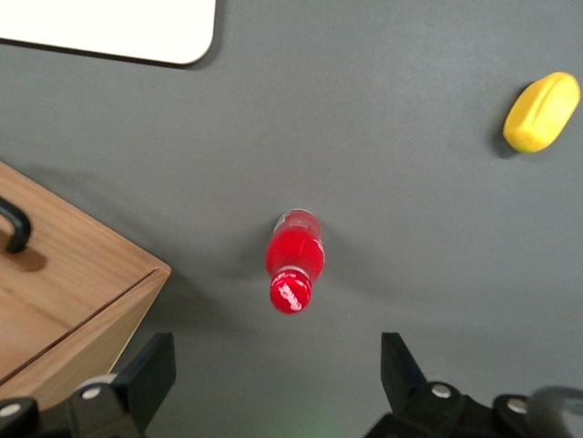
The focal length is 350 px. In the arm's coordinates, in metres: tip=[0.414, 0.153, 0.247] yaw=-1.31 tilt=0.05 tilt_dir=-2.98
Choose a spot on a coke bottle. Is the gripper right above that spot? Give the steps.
Coke bottle: pixel (293, 260)
Where the gripper would land: (282, 278)
Offset right in the picture ≈ 0.007 m
Offset up in the picture ≈ 0.001 m
Picture right, in the arm's axes = (cos(yaw), sin(yaw)) = (cos(-1.31), sin(-1.31)) = (0.258, -0.966)
Picture up, in the arm's axes = (-sin(yaw), cos(yaw)) = (0.966, 0.258)
Move = offset right × picture right + offset up × picture up = 0.007 × (0.258, -0.966) + 0.001 × (0.966, 0.258) = (0.003, -0.007) m
New position = tip + move = (0.414, 0.153) + (0.003, -0.007) = (0.417, 0.146) m
Distance to move = √(0.003² + (-0.007)²) = 0.008 m
Lined up (within 0.02 m)? 0.008 < 0.02, so yes
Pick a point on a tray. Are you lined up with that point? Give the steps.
Tray: pixel (109, 23)
Where the gripper would land: (282, 278)
Offset right in the picture ≈ -0.185 m
Offset up in the picture ≈ 0.221 m
Picture right, in the arm's axes = (cos(yaw), sin(yaw)) = (cos(-1.31), sin(-1.31)) = (0.258, -0.966)
Picture up, in the arm's axes = (-sin(yaw), cos(yaw)) = (0.966, 0.258)
Move = offset right × picture right + offset up × picture up = -0.185 × (0.258, -0.966) + 0.221 × (0.966, 0.258) = (0.166, 0.236) m
New position = tip + move = (0.414, 0.153) + (0.166, 0.236) = (0.580, 0.389) m
Distance to move = √(0.166² + 0.236²) = 0.289 m
Lined up (within 0.02 m)? 0.289 ≥ 0.02, so no
